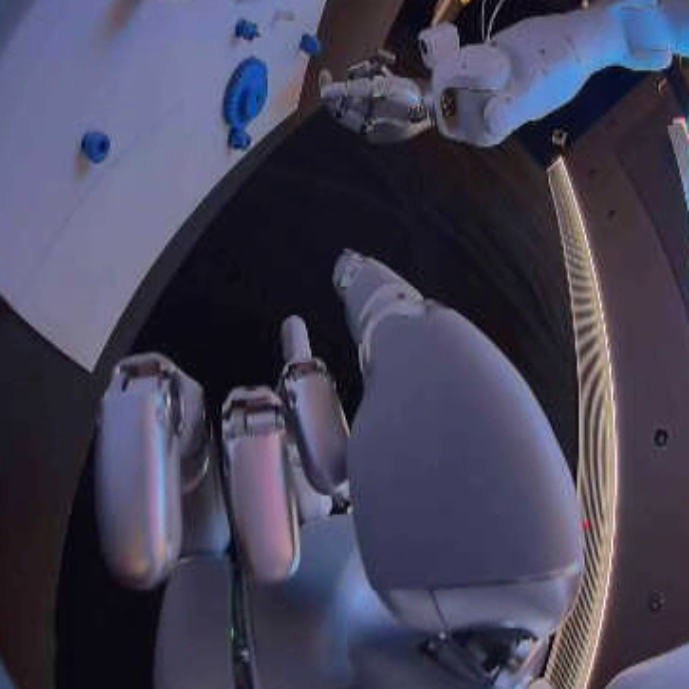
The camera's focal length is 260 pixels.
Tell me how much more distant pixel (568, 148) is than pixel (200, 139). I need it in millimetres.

1456 mm

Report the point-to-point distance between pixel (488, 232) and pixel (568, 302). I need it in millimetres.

802 mm

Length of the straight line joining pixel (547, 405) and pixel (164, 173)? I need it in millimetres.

1414 mm

